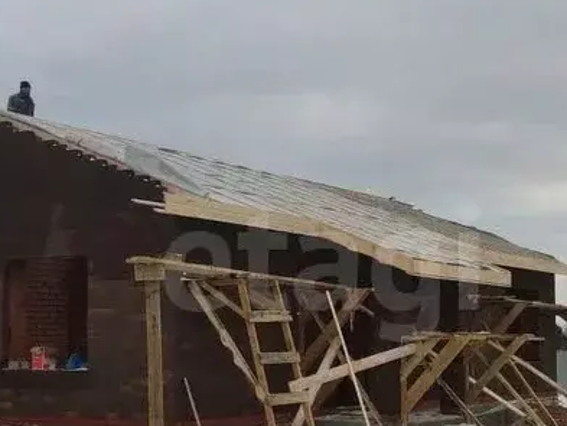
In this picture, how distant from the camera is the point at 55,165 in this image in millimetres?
14454

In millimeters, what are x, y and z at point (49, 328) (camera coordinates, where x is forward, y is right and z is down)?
(15469, -3462, 1722)

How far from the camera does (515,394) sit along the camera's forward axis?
52.6 ft

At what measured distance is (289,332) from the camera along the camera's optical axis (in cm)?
1320

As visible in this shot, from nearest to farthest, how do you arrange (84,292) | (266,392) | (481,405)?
(266,392), (84,292), (481,405)

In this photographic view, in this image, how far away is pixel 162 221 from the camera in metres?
13.5

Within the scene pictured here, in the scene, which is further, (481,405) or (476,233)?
(476,233)

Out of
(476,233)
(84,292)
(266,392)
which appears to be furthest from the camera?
(476,233)

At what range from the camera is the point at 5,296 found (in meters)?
14.7

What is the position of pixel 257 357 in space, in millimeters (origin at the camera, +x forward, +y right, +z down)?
(12747, -317, 1785)

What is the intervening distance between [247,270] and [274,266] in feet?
1.71

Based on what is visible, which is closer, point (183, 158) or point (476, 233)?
point (183, 158)

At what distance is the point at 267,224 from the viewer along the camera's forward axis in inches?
516

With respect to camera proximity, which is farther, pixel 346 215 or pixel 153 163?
pixel 346 215

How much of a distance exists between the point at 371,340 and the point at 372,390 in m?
0.83

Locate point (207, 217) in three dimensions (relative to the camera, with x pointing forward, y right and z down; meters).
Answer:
(12.63, -0.92, 0.06)

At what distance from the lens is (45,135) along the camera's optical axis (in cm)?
1456

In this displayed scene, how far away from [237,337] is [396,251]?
102 inches

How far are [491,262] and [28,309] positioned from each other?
7.71 m

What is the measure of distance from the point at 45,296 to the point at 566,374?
1975cm

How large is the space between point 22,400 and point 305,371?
397cm

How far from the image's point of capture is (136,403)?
13.4 m

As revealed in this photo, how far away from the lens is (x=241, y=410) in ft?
46.3
